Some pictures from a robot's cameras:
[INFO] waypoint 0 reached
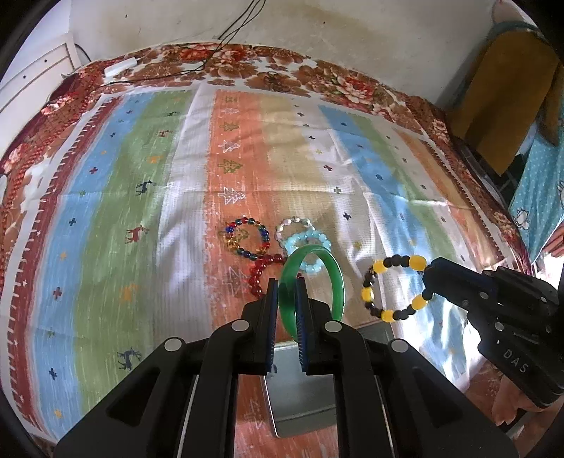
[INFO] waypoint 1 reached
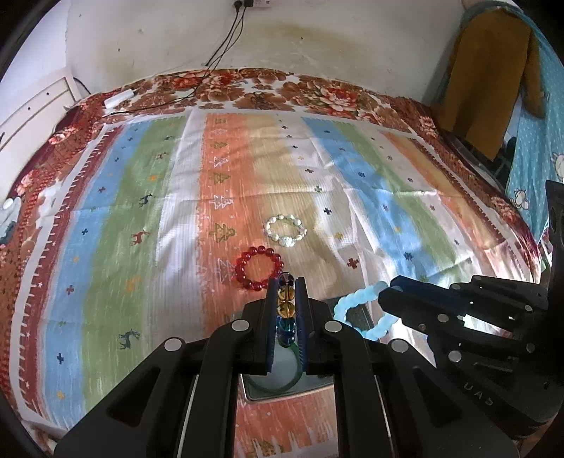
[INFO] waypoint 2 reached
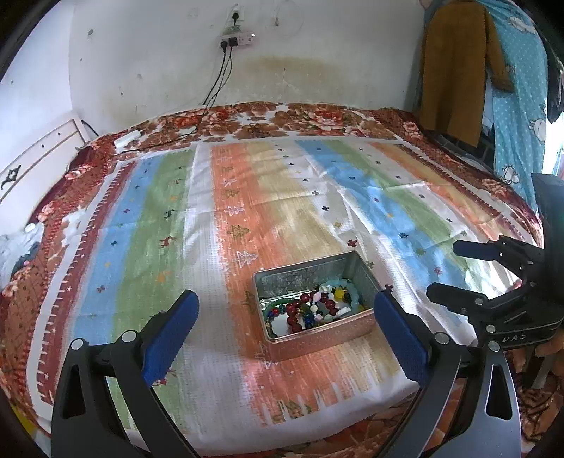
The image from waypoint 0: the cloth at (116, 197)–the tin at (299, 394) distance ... 37.3 cm
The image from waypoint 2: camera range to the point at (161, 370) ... 6.3 cm
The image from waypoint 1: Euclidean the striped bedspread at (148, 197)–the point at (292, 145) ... 36.3 cm
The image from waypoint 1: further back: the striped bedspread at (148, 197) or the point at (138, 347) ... The striped bedspread at (148, 197)
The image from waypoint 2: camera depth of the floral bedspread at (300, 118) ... 94.5 cm
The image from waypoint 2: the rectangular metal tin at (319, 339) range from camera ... 20.8 cm
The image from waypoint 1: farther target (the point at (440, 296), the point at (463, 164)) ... The point at (463, 164)
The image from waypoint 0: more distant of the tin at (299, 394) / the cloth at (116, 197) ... The cloth
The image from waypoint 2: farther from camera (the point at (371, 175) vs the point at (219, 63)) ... The point at (219, 63)
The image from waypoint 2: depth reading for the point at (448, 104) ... 77.4 cm
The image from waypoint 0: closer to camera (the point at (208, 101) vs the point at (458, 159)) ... The point at (208, 101)
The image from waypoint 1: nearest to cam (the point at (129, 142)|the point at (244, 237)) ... The point at (244, 237)
